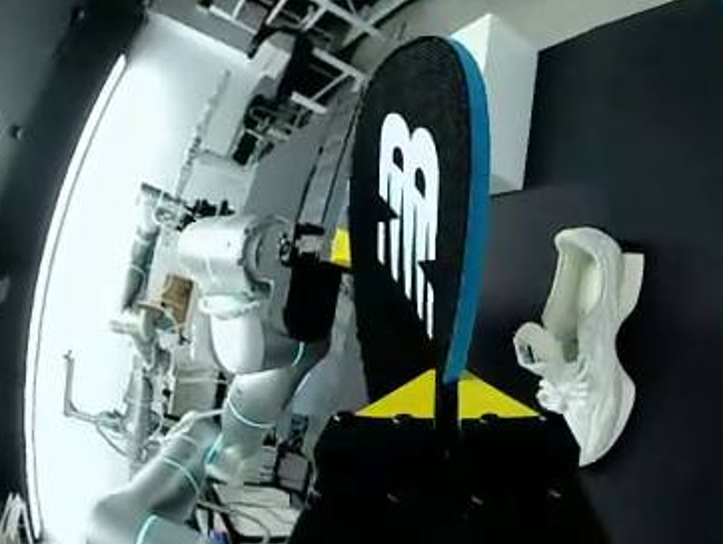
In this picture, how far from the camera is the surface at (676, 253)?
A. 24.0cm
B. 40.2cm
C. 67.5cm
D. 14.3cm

B

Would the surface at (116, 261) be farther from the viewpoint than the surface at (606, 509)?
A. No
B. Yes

B

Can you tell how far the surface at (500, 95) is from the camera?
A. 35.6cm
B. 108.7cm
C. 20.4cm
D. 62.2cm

D

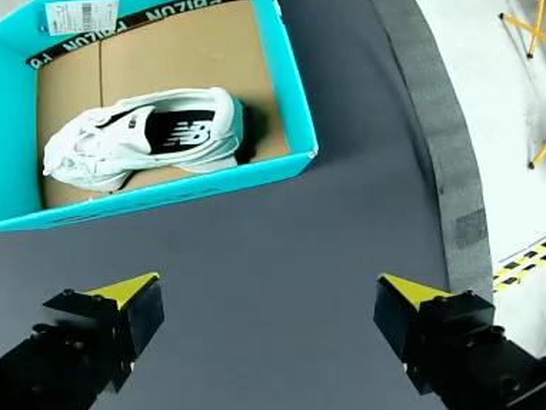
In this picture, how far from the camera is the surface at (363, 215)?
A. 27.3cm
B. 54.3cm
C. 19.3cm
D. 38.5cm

D

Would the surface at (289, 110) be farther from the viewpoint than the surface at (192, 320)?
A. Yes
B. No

B

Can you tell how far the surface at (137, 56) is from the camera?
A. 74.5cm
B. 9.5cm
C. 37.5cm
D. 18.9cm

C

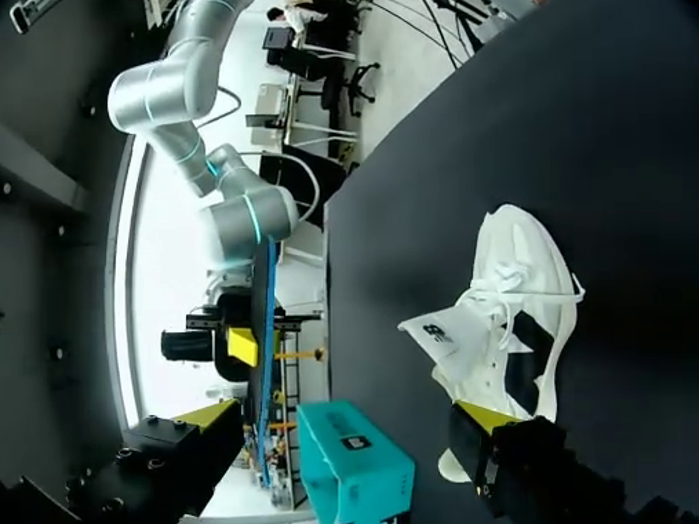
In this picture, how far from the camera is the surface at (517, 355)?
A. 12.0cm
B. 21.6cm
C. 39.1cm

B

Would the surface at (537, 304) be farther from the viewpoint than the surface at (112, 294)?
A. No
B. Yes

A

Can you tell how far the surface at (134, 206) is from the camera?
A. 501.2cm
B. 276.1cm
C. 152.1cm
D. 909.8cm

B

